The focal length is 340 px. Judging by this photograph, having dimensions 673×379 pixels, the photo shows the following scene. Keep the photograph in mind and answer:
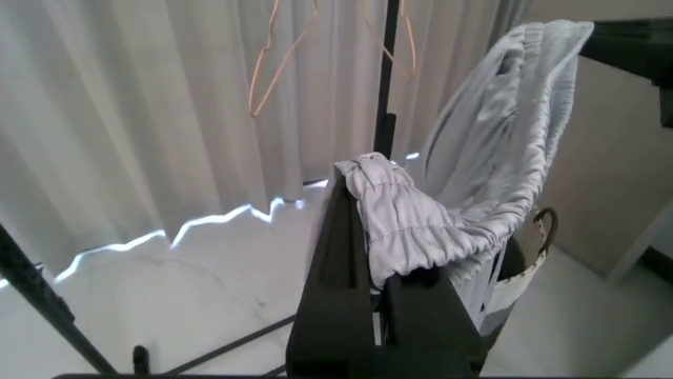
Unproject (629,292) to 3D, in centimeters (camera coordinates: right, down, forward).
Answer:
(112.3, 39.1, 129.2)

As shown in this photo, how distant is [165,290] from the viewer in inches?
49.89

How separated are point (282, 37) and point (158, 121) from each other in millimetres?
546

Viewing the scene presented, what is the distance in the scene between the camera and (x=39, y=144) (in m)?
1.09

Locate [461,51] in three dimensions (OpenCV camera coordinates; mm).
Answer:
(625, -694, 1689)

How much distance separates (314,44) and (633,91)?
1122 millimetres

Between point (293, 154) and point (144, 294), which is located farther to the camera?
point (293, 154)

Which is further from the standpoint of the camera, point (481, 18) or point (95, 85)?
point (481, 18)

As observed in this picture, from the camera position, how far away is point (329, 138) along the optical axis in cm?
161.2

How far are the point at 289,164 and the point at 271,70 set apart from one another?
1.384 feet

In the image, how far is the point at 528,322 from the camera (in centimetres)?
118.6

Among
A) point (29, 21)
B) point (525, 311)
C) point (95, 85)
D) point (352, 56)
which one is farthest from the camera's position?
point (352, 56)

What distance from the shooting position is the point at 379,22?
1366mm

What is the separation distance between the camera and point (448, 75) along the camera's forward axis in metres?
1.73

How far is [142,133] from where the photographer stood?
1.21m

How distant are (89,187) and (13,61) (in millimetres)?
458

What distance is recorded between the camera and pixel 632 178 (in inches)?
46.65

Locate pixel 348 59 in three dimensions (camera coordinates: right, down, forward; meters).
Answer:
(0.054, -0.553, 1.437)

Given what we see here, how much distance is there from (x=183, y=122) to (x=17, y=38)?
0.49 metres

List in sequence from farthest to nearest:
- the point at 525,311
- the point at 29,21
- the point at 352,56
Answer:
the point at 352,56 > the point at 525,311 > the point at 29,21

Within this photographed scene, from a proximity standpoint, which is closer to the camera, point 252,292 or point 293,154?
point 252,292

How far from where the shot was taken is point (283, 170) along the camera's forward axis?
1553mm

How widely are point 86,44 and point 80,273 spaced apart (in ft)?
2.85
